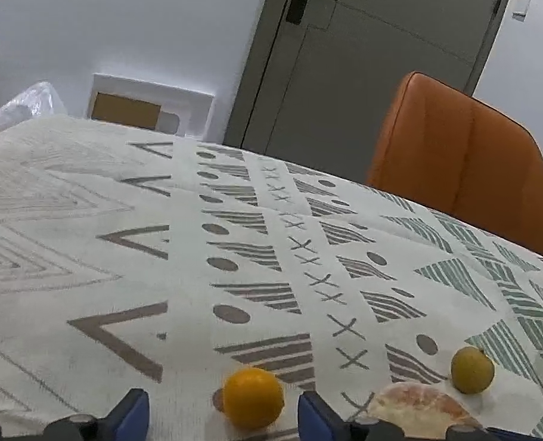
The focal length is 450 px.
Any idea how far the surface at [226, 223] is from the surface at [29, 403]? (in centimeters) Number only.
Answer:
18.7
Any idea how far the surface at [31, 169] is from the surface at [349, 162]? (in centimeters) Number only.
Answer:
149.9
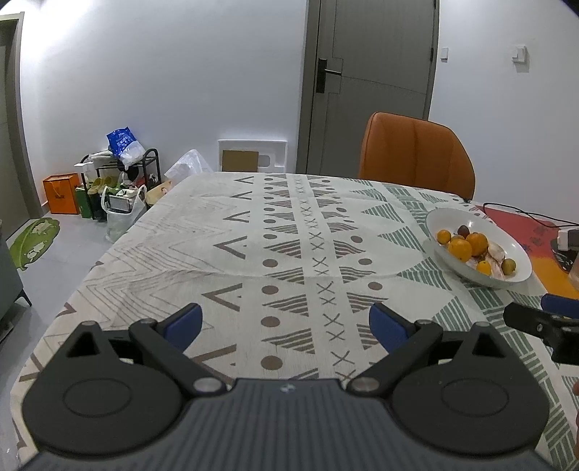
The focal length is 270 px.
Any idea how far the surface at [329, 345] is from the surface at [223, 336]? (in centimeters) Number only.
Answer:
9.6
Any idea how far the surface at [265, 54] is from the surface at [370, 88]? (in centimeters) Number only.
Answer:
68.1
